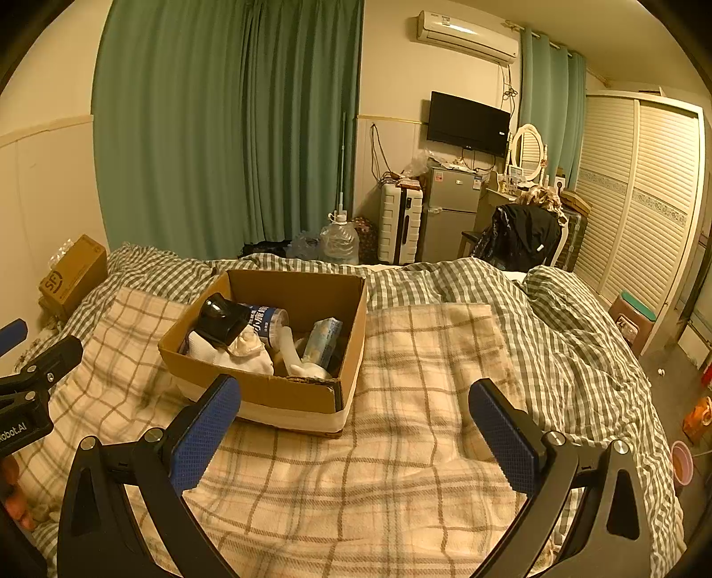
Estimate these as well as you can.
Of the two, the tissue pack near (327, 340) and the cream plaid blanket near (401, 467), which one is farther back?
the tissue pack
what is the distance from camera to point (258, 185) minus the distance to the labelled plastic canister near (267, 321)
around 174.3 centimetres
Is it point (444, 313) or the pale tube near (289, 351) that's closer to the camera?
the pale tube near (289, 351)
Relative to the camera, is point (180, 337) farther off than point (344, 104)?
nope
Range to point (330, 295)?
around 39.1 centimetres
For this image, determine the depth of point (461, 495).
around 19.8 centimetres
Camera distance of point (143, 368)?
around 33.8 centimetres
